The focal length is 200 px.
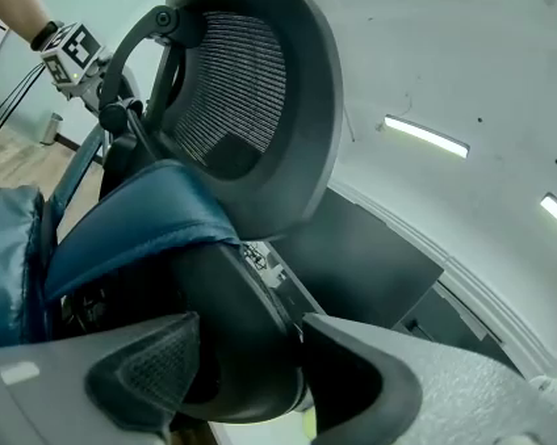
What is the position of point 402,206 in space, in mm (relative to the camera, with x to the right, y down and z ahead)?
(1989, -243, 2983)

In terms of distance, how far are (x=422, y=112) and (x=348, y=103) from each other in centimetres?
134.3

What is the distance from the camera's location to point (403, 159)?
3.166 m

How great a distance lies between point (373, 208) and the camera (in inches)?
127.77

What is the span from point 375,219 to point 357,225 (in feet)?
0.182

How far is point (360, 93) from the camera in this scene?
2.792 m

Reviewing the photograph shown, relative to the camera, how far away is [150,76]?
1.468 meters

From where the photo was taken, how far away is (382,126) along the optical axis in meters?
2.601

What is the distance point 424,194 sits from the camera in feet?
9.527

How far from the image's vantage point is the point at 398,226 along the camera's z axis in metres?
2.930

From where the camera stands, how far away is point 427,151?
2.673 meters

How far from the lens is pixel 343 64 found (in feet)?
8.177

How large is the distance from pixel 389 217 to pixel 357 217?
2.874 m

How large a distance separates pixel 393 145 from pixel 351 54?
66.43 inches

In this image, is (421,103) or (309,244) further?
(421,103)

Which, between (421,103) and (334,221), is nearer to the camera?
(334,221)

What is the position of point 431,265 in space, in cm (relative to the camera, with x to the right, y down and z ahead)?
(38.4, 10.7, 44.0)

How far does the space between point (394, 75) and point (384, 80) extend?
20.5cm

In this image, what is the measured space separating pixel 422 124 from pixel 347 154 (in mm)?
1640

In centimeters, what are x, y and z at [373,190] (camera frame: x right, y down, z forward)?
(164.7, -53.4, 330.9)
